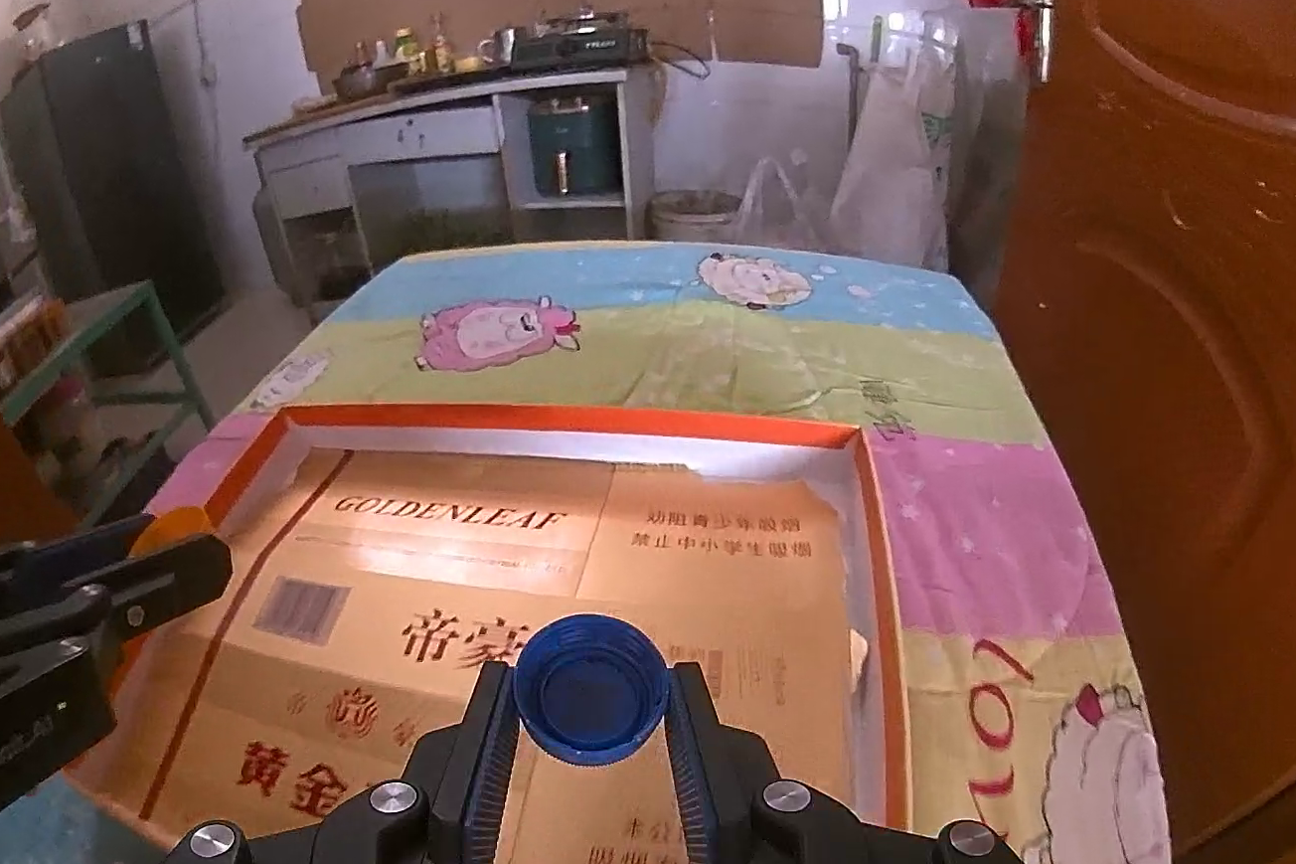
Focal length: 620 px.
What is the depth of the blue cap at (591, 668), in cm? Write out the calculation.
Physical size ≈ 3.0 cm
Endpoints: (591, 614), (591, 766)
Size in the image = 766 − 614 = 152 px
Distance = focal length × physical size / size in the image = 620 × 3.0 / 152 = 12.2 cm
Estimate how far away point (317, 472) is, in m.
0.310
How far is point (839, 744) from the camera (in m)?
0.179
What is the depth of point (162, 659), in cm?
22.3
